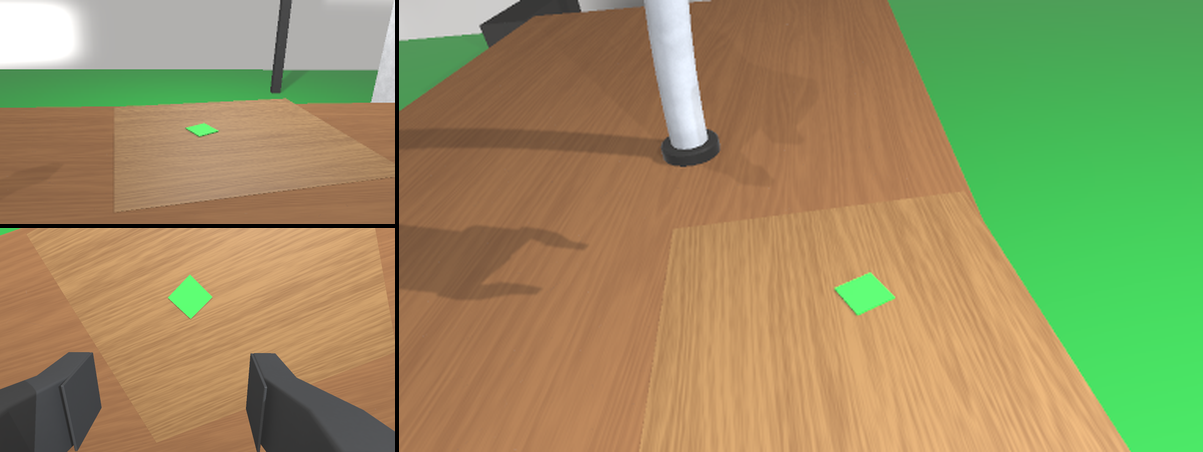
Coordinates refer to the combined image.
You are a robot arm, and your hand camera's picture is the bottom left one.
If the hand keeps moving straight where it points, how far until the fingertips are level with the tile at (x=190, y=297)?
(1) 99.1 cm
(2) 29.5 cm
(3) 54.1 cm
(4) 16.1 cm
2
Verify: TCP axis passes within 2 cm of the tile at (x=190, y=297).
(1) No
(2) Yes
1
